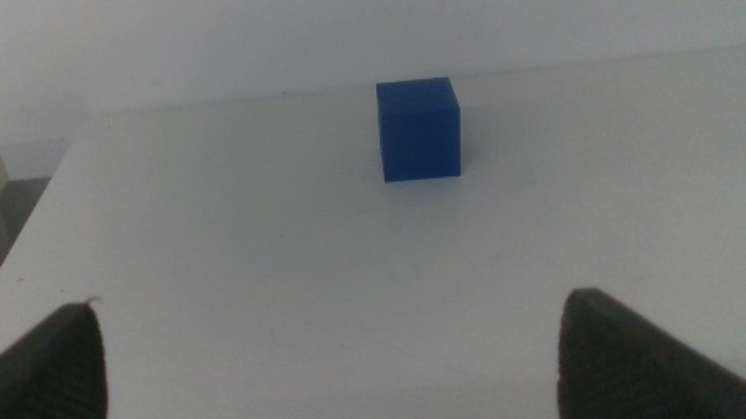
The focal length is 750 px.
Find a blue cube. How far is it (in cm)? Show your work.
Location: (418, 111)
Edges: (416, 81), (424, 177)
Apparent size = sqrt((424 - 416)^2 + (177 - 81)^2) = 96 px
Physical size ≈ 6.6 cm
Distance from the camera = focal length * physical size / apparent size = 750 * 6.6 / 96 = 51.6 cm
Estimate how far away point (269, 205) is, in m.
0.51
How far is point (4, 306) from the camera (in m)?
0.45
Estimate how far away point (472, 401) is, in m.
0.35
